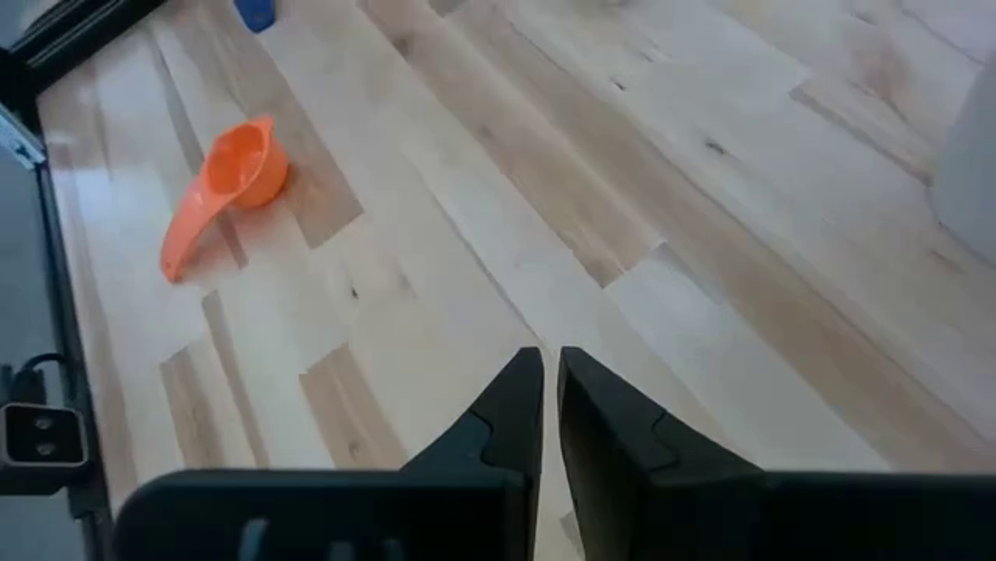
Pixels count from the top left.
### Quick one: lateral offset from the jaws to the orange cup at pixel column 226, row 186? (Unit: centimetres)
20.8 cm left.

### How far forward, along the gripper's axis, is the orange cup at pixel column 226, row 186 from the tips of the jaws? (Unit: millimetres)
Approximately 261 mm.

